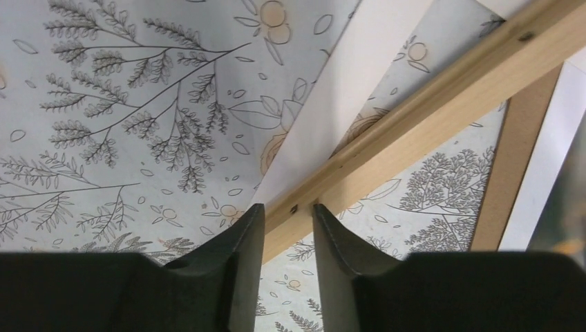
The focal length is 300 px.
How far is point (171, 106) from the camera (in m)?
0.145
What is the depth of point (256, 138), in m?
0.151
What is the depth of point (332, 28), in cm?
12.5
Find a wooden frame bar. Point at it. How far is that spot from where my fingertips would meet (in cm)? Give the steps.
Where the fingertips would meet: at (290, 206), depth: about 14.9 cm
Wooden frame bar: at (540, 37), depth: about 11.2 cm
Ahead = object depth - fingertip depth = 11.2 - 14.9 = -3.7 cm
Right of the fingertips: about 9.6 cm
Down from the fingertips: about -6.9 cm
Straight-line distance = sqrt(ahead^2 + right^2 + down^2) = sqrt((-3.7)^2 + 9.6^2 + (-6.9)^2) = 12.4 cm
